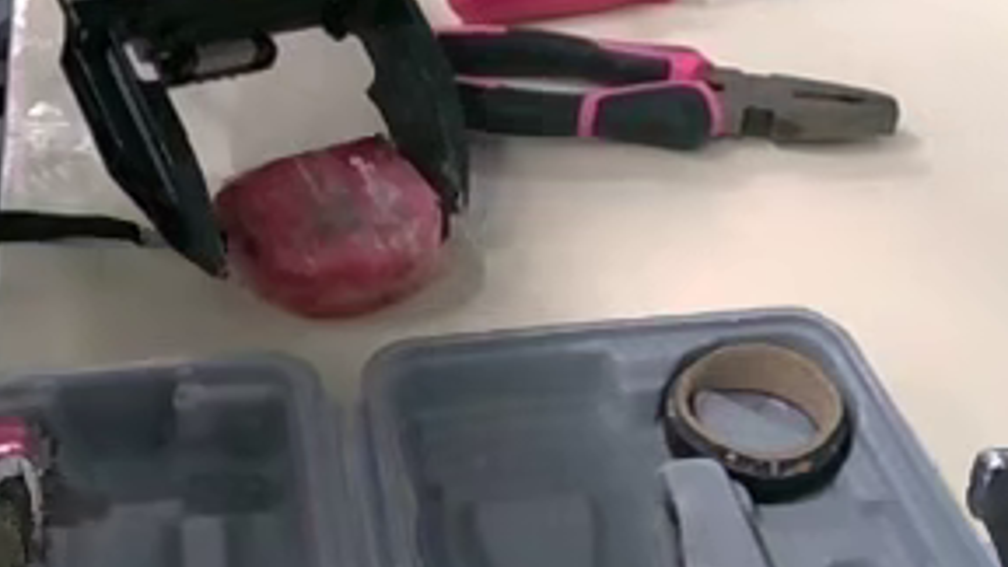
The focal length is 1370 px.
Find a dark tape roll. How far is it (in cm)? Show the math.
Pixel: (743, 365)
Edge pixels: (683, 367), (838, 462)
Apparent size = sqrt((838 - 683)^2 + (462 - 367)^2) = 182 px
Real size ≈ 4.2 cm
Depth = focal length * real size / apparent size = 1370 * 4.2 / 182 = 31.6 cm
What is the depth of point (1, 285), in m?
0.37
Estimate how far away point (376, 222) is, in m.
0.35
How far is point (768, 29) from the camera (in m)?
0.47
